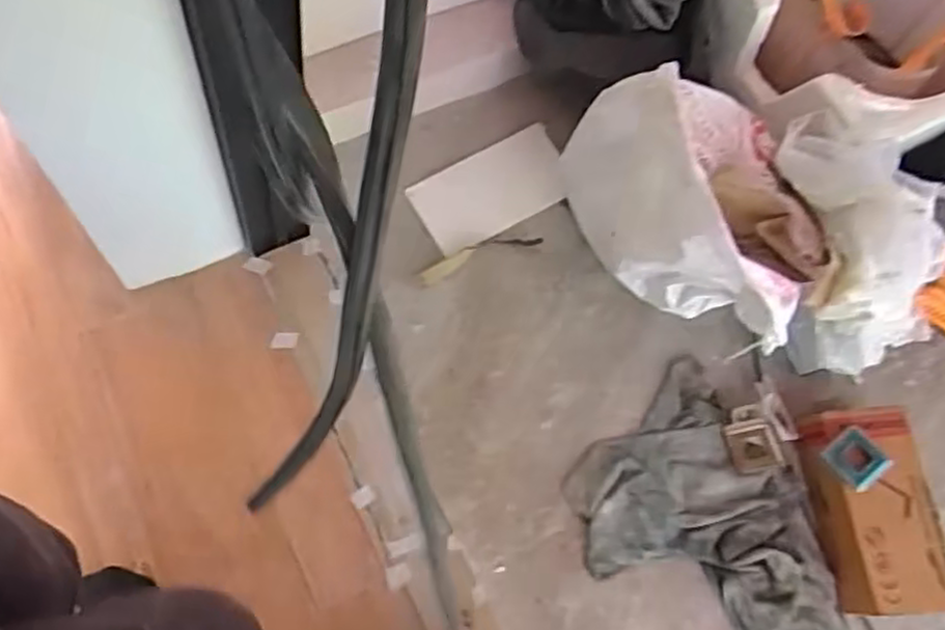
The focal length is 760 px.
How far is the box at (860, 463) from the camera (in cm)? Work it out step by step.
Edge pixels: (835, 437), (879, 481)
Physical size ≈ 10.5 cm
Size in the image = √((879 − 835)² + (481 − 437)²) = 62 px
Distance from the camera = focal length × physical size ÷ size in the image = 760 × 10.5 ÷ 62 = 128.7 cm
